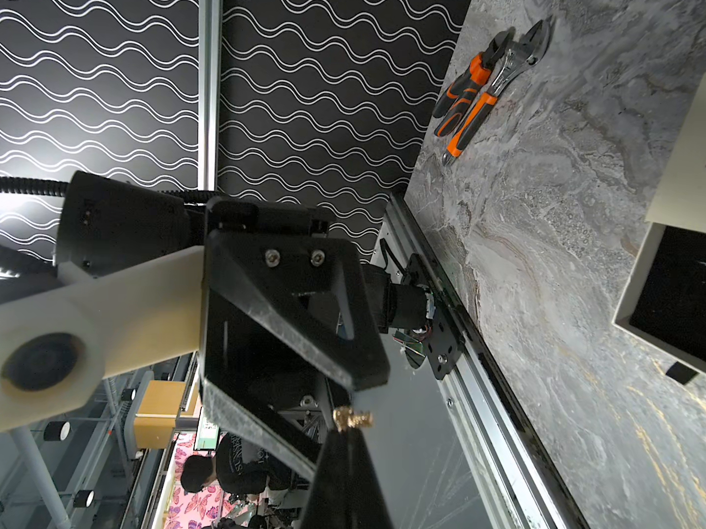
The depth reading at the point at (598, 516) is 0.249m.
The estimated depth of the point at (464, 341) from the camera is 0.422m.
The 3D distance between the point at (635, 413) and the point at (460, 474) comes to 0.226m.
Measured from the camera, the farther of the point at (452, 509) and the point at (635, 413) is the point at (452, 509).
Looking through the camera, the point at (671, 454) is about 0.211m away.
